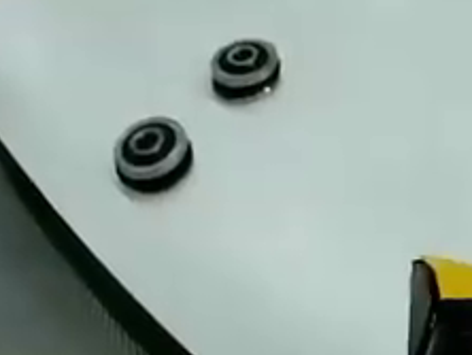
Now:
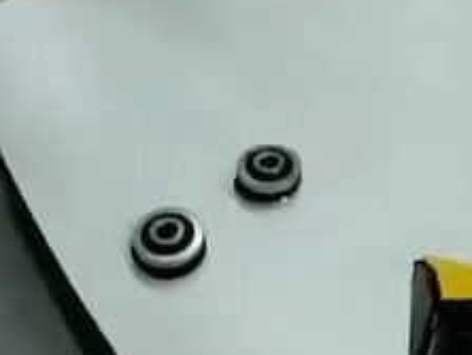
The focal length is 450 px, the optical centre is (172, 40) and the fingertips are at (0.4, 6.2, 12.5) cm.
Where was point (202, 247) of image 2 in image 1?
[187, 151]
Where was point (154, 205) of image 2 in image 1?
[132, 119]
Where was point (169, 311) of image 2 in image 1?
[160, 226]
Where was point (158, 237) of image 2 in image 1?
[139, 148]
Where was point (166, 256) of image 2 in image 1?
[150, 166]
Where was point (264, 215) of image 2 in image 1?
[246, 110]
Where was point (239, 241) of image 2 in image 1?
[222, 141]
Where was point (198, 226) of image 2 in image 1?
[180, 131]
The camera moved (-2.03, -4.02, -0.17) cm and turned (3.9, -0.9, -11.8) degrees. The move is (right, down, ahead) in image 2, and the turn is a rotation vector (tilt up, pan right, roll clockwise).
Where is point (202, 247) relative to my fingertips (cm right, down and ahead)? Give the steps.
Match in image 1: (187, 151)
Lens distortion: too large to triangulate
Estimated depth ≈ 23.3 cm
Right of the camera ≈ 1.6 cm
Down from the camera ≈ 11.6 cm
From the fingertips = (right, down, depth) − fingertips = (1.6, 11.6, 23.3) − (0.4, 6.2, 12.5) = (1.2, 5.4, 10.8) cm
Between the fingers? no
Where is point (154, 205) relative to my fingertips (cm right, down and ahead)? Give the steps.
Match in image 1: (132, 119)
Lens distortion: too large to triangulate
Estimated depth ≈ 28.3 cm
Right of the camera ≈ -1.2 cm
Down from the camera ≈ 10.8 cm
From the fingertips = (right, down, depth) − fingertips = (-1.2, 10.8, 28.3) − (0.4, 6.2, 12.5) = (-1.6, 4.6, 15.8) cm
Between the fingers? no
